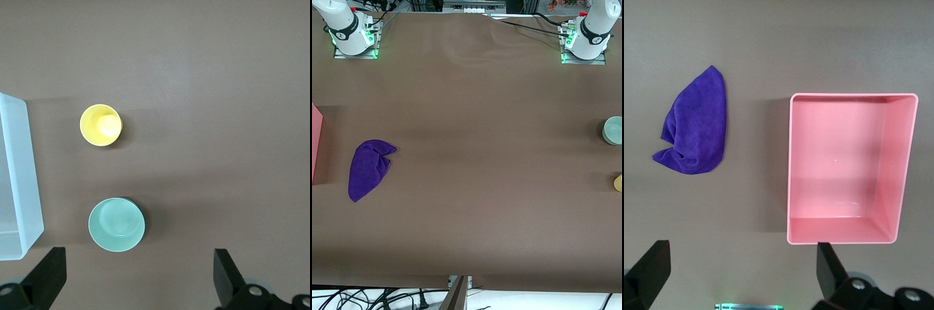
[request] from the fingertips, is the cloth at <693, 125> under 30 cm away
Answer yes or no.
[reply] no
